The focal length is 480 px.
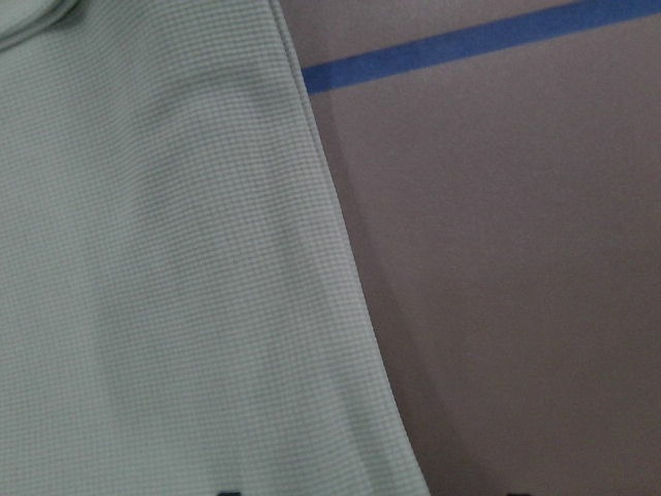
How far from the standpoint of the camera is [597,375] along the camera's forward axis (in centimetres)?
15.9

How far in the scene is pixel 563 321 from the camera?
16.0cm

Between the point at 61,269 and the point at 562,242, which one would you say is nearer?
the point at 562,242

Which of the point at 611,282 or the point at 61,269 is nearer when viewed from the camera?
the point at 611,282

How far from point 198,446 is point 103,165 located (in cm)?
11.1

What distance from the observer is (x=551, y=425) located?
0.161 m

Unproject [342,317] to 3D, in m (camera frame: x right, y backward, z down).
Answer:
(0.004, -0.164, 0.024)

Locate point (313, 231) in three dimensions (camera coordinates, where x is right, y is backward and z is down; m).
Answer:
(-0.006, -0.167, -0.005)

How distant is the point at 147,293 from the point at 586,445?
161 millimetres

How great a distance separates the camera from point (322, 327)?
16.4cm

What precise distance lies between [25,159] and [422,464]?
191 millimetres

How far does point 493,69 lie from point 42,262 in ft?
0.602

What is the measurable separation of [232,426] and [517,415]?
9.8cm

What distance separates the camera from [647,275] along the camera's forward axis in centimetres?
15.6

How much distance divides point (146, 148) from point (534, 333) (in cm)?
15.2

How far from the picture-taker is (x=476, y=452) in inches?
6.48

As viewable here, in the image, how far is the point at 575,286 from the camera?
0.160m

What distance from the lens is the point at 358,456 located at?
160 millimetres

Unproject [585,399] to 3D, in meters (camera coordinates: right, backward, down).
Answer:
(0.085, -0.159, 0.051)

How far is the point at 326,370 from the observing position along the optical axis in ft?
0.533
